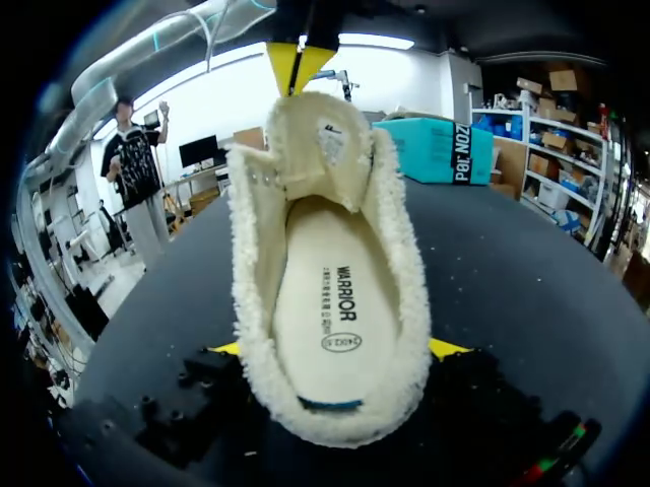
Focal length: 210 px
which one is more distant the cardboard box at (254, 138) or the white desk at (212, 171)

white desk

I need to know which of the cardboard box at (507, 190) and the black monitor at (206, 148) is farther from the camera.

black monitor

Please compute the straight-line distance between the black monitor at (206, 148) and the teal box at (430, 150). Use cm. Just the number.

313

